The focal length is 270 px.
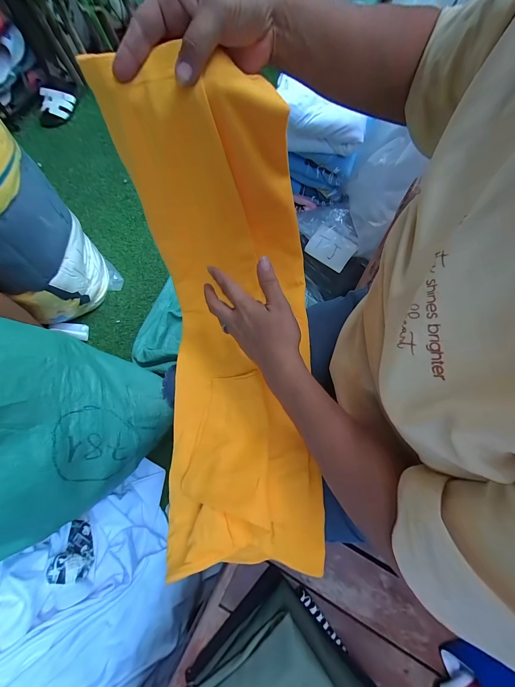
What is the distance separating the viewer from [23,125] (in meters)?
1.16

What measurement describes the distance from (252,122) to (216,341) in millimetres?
264

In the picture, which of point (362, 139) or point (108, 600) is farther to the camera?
point (362, 139)

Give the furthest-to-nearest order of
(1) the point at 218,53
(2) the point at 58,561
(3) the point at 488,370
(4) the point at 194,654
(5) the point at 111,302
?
(5) the point at 111,302
(2) the point at 58,561
(4) the point at 194,654
(1) the point at 218,53
(3) the point at 488,370

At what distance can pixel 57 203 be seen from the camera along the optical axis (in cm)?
72.4

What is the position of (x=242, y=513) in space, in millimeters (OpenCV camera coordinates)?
(-17, 193, 310)

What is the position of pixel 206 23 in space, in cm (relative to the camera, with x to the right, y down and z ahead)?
(-3.7, -23.0, 19.6)

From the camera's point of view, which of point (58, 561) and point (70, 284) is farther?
point (70, 284)

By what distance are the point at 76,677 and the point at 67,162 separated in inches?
62.46

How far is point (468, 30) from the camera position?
20.4 centimetres

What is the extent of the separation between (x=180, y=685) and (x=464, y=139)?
27.10 inches

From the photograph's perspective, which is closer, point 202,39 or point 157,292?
point 202,39

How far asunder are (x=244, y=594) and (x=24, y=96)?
6.109ft

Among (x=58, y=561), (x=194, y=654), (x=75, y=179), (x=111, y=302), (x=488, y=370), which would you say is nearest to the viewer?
(x=488, y=370)

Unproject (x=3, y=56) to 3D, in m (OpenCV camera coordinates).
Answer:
(-0.970, -1.098, 1.045)

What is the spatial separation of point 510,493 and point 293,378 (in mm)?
169

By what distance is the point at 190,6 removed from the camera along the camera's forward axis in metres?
0.20

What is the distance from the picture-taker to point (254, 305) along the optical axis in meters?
0.29

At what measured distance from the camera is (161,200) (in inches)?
13.04

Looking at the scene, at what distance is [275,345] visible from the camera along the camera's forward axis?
0.914 feet

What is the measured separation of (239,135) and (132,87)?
0.10 metres

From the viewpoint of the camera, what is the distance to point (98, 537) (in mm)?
624

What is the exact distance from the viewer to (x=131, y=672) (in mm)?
558
